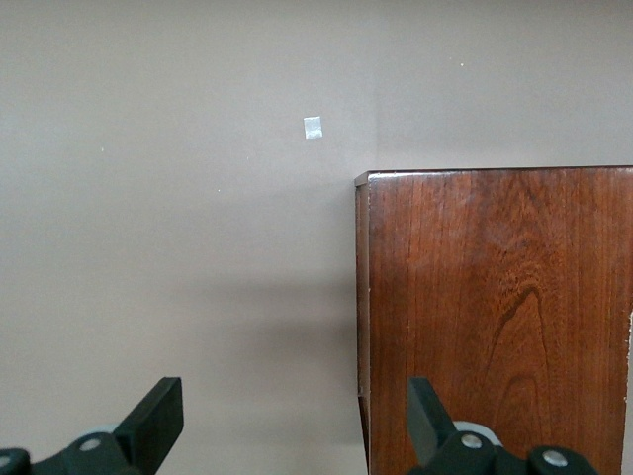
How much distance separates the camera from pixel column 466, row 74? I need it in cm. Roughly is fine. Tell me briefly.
54 cm from the camera.
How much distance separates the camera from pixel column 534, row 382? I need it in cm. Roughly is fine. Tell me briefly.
38 cm from the camera.
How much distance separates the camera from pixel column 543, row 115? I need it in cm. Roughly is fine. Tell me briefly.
54 cm from the camera.
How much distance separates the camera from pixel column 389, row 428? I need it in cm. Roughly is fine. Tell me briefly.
39 cm from the camera.
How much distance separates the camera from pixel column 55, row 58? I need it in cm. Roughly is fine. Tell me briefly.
55 cm from the camera.
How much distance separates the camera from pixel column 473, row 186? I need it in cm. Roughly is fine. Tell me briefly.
35 cm from the camera.
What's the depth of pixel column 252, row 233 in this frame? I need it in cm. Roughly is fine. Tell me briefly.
Somewhere near 57 cm.
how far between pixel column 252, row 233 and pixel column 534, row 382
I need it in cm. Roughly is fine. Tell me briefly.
40 cm
